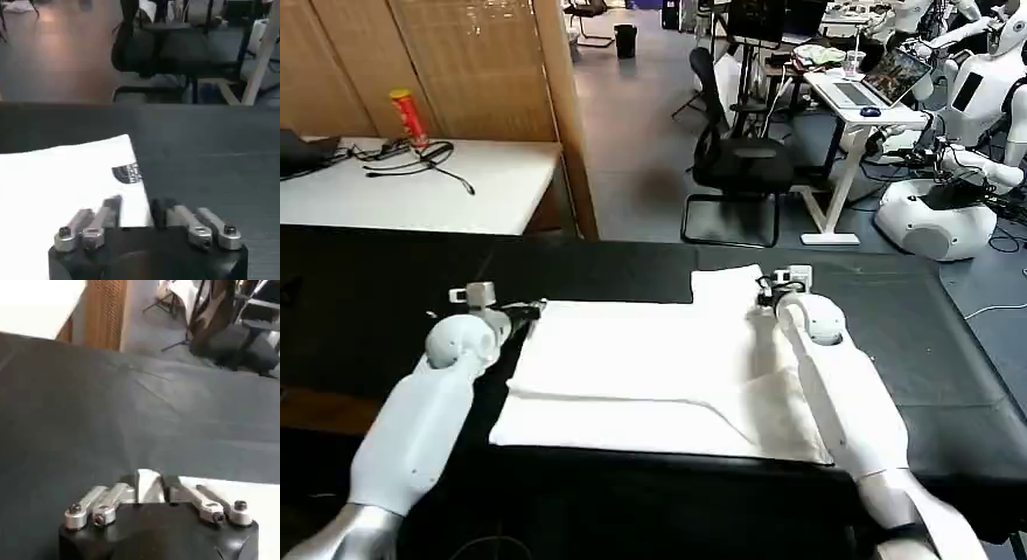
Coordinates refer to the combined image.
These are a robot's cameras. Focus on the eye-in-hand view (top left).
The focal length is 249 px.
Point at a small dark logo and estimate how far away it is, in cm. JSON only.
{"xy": [125, 174], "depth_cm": 23.8}
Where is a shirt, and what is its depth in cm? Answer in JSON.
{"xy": [27, 202], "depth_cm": 21.9}
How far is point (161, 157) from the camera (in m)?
0.260
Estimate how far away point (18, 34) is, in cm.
287.5
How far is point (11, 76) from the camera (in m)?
2.143
